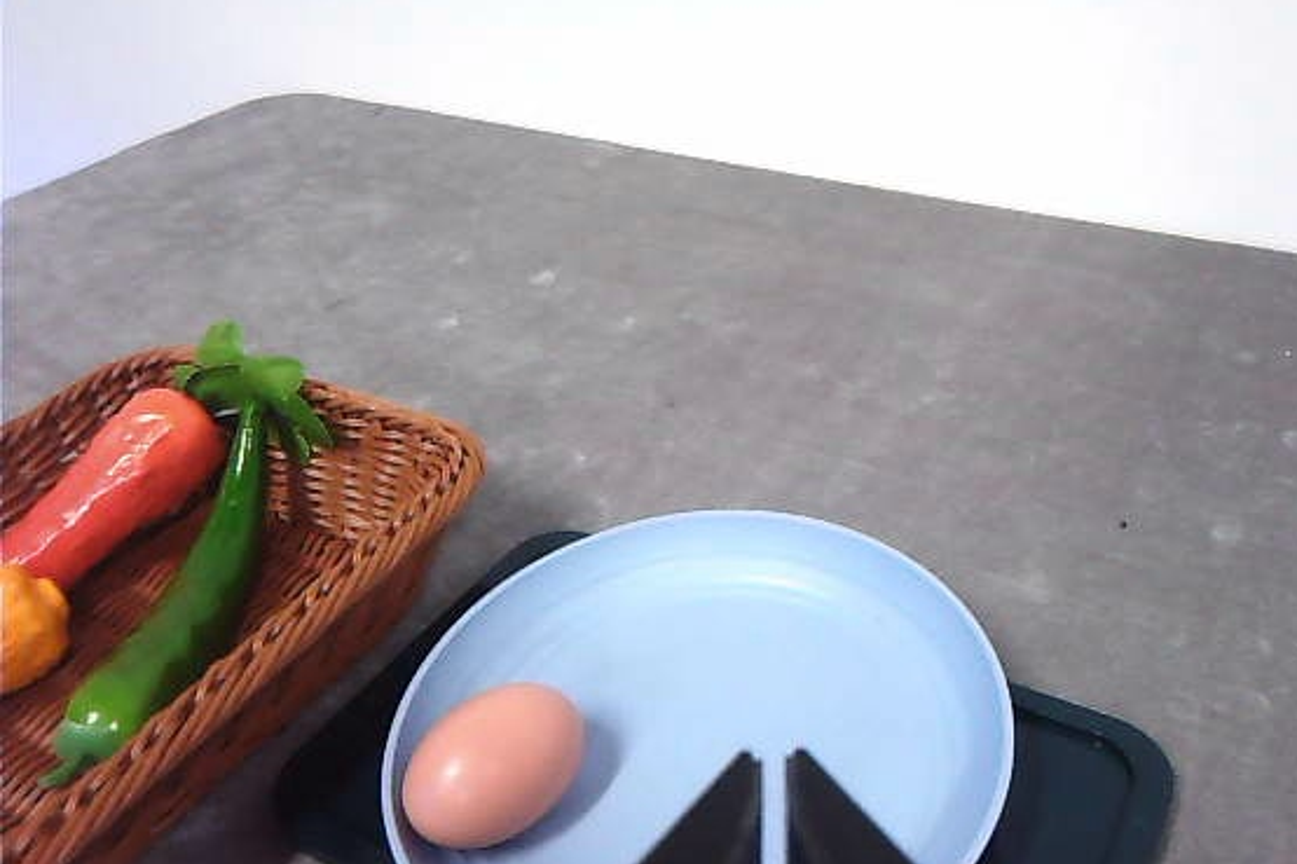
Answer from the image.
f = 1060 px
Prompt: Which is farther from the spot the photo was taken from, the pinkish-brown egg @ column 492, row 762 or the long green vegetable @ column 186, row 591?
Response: The long green vegetable

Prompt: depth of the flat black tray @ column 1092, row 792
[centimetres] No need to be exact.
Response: 35cm

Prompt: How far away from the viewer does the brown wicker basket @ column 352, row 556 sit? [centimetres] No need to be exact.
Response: 36cm

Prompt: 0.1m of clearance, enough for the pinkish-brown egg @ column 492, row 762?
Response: Yes

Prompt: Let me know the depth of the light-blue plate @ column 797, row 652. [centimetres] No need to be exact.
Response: 39cm

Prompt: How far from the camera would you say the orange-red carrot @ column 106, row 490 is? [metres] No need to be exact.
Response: 0.40m

